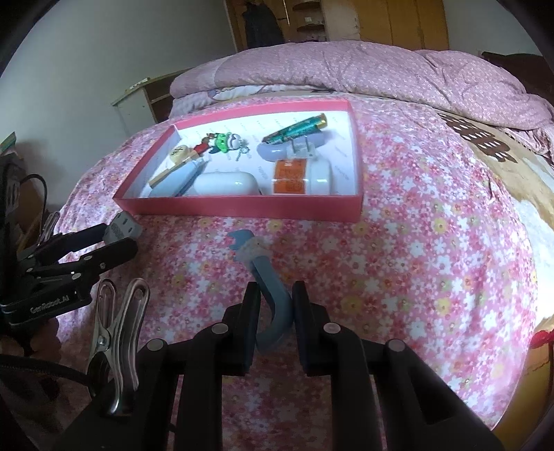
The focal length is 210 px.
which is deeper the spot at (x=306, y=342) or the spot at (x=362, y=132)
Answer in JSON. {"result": "spot at (x=362, y=132)"}
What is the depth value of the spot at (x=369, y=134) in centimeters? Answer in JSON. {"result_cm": 21.5}
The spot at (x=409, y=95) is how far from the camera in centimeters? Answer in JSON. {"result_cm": 43.1}
